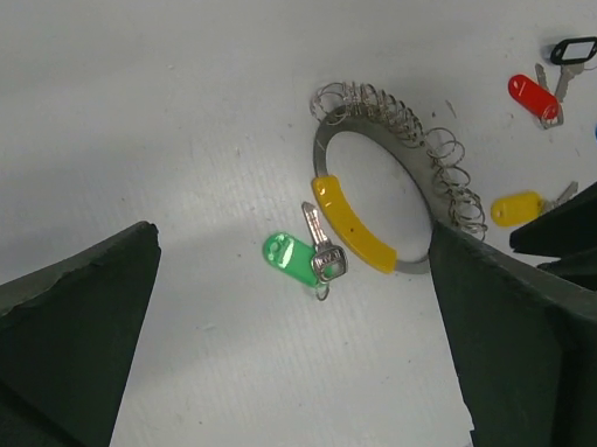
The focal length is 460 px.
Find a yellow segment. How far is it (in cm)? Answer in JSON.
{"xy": [366, 245], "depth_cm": 30.3}
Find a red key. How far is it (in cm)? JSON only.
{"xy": [534, 97], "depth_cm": 36.0}
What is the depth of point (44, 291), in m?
0.087
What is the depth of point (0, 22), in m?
0.247
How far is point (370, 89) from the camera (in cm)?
31.7
